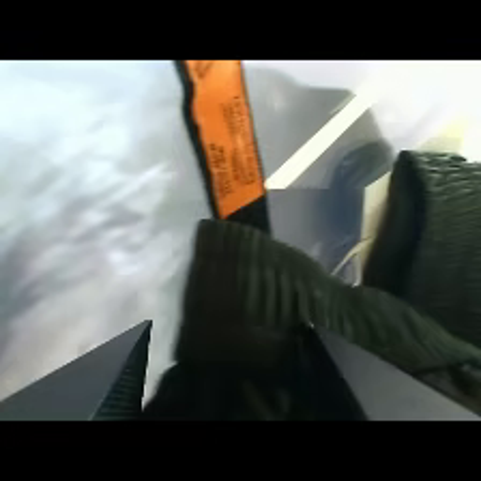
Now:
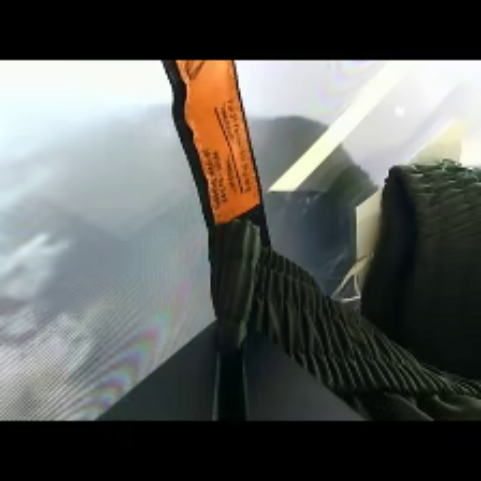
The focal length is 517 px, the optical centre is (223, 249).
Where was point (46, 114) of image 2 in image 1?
[78, 88]
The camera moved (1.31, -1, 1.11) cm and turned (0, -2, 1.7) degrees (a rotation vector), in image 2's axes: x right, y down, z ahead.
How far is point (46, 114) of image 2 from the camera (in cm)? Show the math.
Match in image 1: (78, 88)
Lens distortion: small
Corrected for the turn = (78, 88) rotated by (0, 2, -1.7) degrees = (93, 94)
Disparity in x = 93 - 46 = 47 px
Pixels from centre = 93 - 223 = -130 px
Depth = (focal length × move right - pixels from centre × move ahead) / disparity = (517 × 1.31 - (-130) × 1.11) / 47 = (677.27 - (-144.3)) / 47 = 821.57 / 47 = 17.5 cm
